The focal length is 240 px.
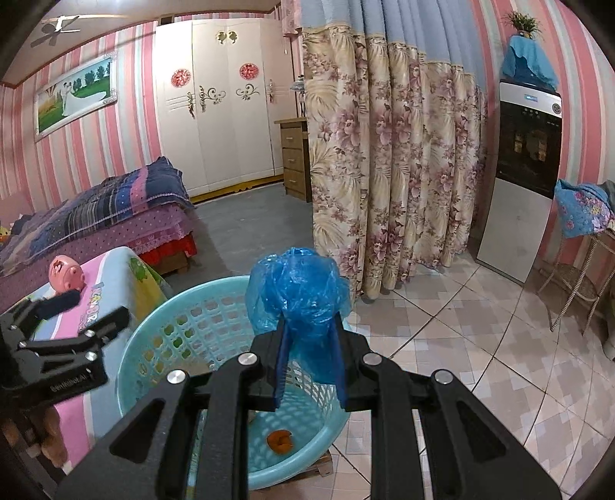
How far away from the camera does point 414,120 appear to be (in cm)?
60.2

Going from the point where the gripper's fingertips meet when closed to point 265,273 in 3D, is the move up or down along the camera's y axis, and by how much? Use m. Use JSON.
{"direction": "up", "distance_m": 0.025}

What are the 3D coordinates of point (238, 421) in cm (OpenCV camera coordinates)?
(-1.8, 4.4, 4.9)

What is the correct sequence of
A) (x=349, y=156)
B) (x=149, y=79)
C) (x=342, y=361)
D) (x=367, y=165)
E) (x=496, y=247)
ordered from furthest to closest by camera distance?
(x=149, y=79)
(x=496, y=247)
(x=367, y=165)
(x=349, y=156)
(x=342, y=361)

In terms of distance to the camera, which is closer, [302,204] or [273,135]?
[302,204]

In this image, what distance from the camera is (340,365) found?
0.254 ft

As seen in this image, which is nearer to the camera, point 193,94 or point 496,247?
point 496,247

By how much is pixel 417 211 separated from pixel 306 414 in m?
0.724

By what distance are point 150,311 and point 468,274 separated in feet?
4.294

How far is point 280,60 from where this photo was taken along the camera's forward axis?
2087 millimetres

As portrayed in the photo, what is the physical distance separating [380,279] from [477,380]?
1.742ft

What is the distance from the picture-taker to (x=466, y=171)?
0.786m

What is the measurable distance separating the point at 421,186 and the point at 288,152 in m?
1.536

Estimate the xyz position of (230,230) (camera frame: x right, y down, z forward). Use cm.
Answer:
(-56.6, -15.8, 164.7)

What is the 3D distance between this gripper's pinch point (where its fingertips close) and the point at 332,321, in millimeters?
25

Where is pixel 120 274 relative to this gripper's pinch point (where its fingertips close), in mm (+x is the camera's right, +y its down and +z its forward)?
(-363, 5, 222)

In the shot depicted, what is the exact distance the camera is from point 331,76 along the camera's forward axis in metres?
0.471

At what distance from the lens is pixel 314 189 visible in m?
0.660

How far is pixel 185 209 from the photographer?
1.041m

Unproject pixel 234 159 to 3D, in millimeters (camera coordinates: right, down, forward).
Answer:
(-805, -1007, 2352)

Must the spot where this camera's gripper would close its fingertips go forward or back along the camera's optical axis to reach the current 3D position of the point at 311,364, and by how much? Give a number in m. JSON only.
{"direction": "back", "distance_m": 0.019}

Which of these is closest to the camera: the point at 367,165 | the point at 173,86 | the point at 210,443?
the point at 210,443

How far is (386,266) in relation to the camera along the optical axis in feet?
2.812

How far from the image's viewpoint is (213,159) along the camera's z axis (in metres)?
2.219

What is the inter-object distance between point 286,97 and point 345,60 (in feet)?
7.777

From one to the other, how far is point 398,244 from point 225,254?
99.0 centimetres

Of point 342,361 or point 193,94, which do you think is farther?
point 193,94
